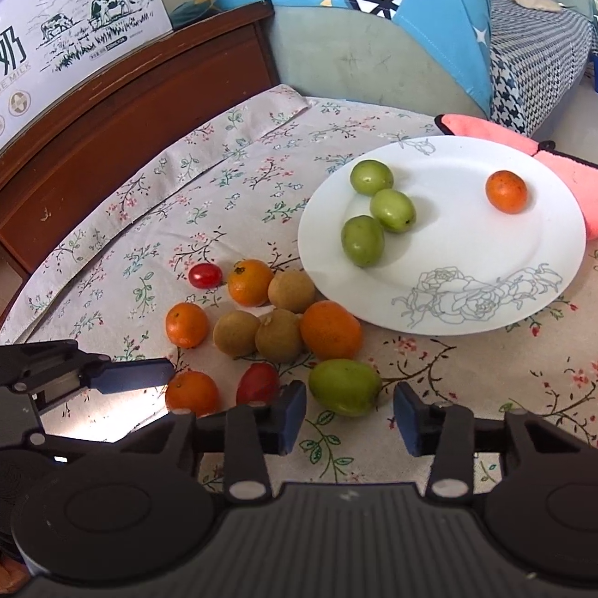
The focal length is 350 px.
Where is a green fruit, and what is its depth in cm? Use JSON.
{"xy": [346, 386], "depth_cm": 15.8}
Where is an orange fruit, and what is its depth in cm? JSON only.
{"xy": [330, 332], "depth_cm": 17.3}
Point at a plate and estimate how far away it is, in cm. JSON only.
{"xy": [474, 267], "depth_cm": 20.3}
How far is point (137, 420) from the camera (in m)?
0.191
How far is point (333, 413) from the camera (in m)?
0.173
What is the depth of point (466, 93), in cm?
31.6
